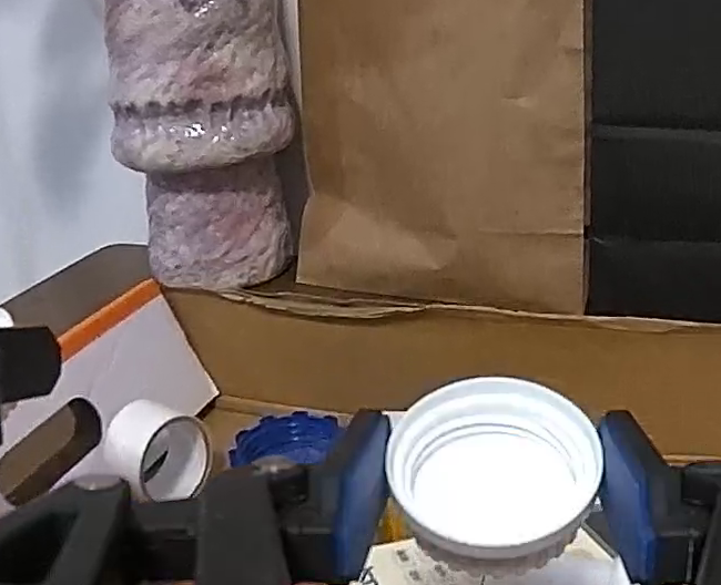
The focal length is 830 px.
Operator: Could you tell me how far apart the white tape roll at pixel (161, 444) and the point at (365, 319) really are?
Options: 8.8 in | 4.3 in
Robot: 4.3 in
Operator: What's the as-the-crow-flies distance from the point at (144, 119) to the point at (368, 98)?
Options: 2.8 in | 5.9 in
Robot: 5.9 in
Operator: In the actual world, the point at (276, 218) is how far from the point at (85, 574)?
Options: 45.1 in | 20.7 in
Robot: 20.7 in
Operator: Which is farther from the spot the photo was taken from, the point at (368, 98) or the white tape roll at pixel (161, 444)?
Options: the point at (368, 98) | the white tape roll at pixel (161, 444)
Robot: the point at (368, 98)
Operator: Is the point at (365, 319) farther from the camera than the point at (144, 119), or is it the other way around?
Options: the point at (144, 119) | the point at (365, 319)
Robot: the point at (144, 119)
